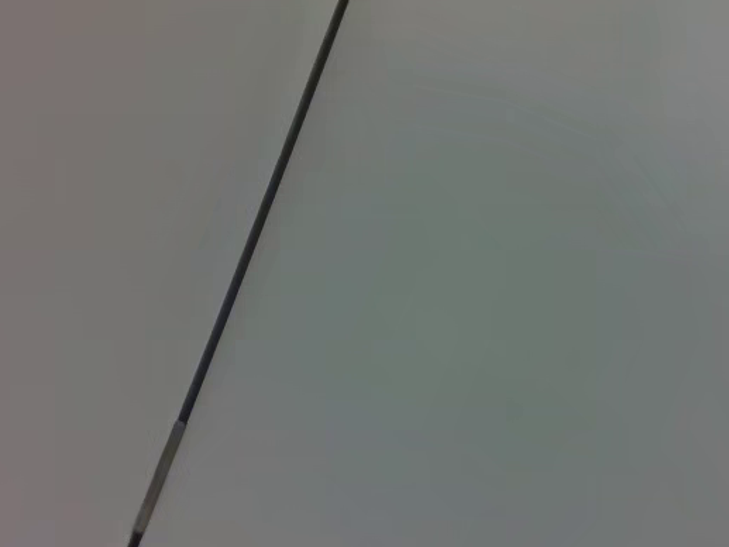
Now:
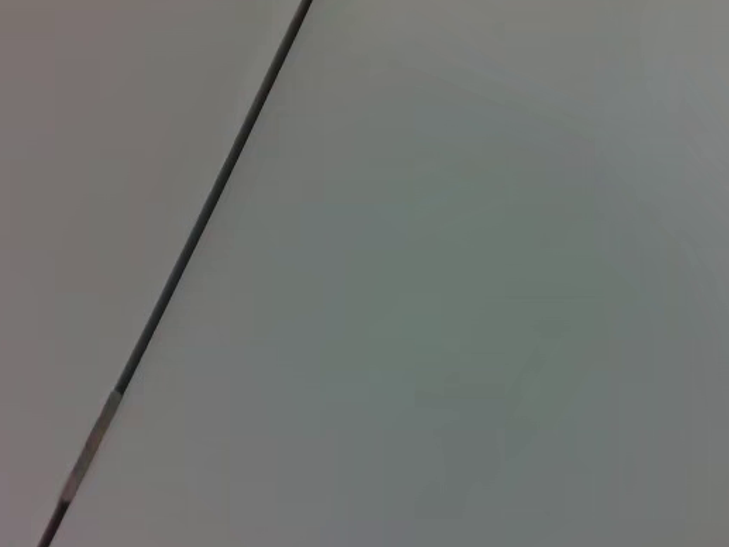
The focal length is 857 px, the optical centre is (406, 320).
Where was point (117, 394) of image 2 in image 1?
[181, 423]
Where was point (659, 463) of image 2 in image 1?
[718, 456]
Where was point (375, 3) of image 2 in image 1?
[402, 20]
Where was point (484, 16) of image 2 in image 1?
[511, 23]
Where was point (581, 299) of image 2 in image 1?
[628, 298]
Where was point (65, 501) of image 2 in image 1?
[138, 531]
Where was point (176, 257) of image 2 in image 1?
[227, 286]
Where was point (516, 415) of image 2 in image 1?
[572, 417]
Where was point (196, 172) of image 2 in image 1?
[240, 201]
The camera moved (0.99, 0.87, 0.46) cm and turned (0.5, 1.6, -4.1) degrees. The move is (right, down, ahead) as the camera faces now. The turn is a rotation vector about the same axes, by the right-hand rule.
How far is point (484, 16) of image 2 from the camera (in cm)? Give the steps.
In image 1: (511, 23)
Lens distortion: small
Without the rotation = (511, 23) rotated by (-0.5, -1.6, 4.1) degrees = (507, 40)
Shift in y = 40 − 16 = 24 px
Pixels from centre = 40 − 320 = -280 px
Depth = (focal length × move down − pixels from centre × move ahead) ÷ shift = (857 × 0.87 − (-280) × 0.46) ÷ 24 = (745.59 − (-128.8)) ÷ 24 = 874.39 ÷ 24 = 36.4 cm
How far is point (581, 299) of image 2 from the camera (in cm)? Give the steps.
In image 1: (628, 298)
Lens distortion: small
Without the rotation = (628, 298) rotated by (-0.5, -1.6, 4.1) degrees = (603, 321)
Shift in x = 603 − 581 = 22 px
Pixels from centre = 603 − 406 = 197 px
Depth = (focal length × move right − pixels from centre × move ahead) ÷ shift = (857 × 0.99 − 197 × 0.46) ÷ 22 = (848.43 − 90.62) ÷ 22 = 757.81 ÷ 22 = 34.4 cm
